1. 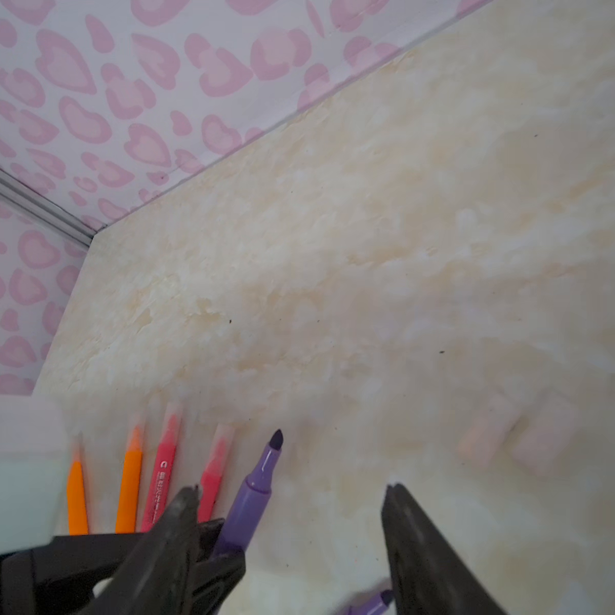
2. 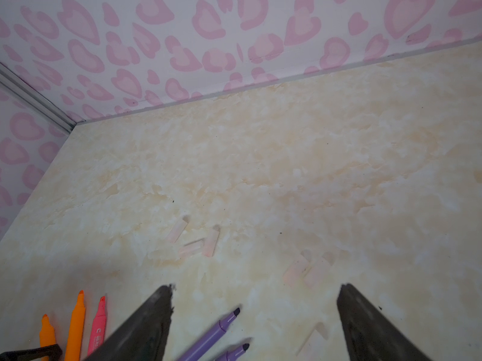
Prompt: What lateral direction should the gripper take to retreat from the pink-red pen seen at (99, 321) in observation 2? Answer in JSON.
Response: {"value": "right"}

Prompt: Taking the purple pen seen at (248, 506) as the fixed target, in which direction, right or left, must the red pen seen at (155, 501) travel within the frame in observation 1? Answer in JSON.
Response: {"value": "right"}

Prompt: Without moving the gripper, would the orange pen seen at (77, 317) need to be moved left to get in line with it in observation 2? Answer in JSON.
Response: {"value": false}

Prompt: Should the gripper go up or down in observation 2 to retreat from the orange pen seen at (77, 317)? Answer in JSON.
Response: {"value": "up"}

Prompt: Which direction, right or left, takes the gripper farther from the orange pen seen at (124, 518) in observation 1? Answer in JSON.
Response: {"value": "right"}

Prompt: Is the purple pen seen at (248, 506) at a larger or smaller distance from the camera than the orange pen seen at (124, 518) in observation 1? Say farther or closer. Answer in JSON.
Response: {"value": "closer"}

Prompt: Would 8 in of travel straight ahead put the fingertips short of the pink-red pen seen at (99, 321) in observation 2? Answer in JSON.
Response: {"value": false}

